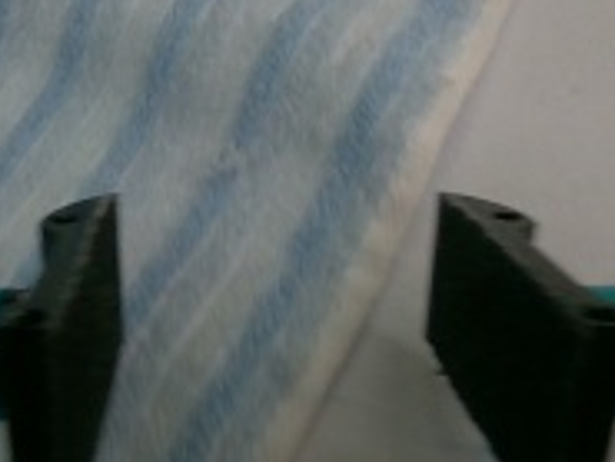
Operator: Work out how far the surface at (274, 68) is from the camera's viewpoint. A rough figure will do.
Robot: The depth is 14 centimetres.
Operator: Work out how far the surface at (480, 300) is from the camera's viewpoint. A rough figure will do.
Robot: The depth is 9 centimetres.
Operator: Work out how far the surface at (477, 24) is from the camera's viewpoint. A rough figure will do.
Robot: The depth is 14 centimetres.
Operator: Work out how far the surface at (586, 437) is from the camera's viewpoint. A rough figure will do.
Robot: The depth is 7 centimetres.
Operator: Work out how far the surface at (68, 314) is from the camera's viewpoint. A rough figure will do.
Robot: The depth is 7 centimetres.
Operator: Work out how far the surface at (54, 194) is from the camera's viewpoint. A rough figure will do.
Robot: The depth is 12 centimetres.
